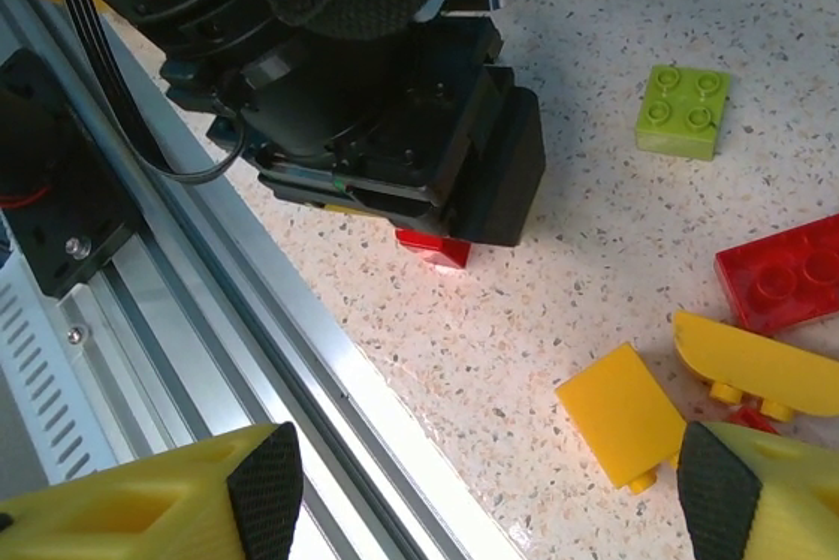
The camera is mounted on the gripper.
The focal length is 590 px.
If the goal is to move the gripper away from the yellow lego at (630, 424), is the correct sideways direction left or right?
left
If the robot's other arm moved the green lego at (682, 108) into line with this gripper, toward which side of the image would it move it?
left
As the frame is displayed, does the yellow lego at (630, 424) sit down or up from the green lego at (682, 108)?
down
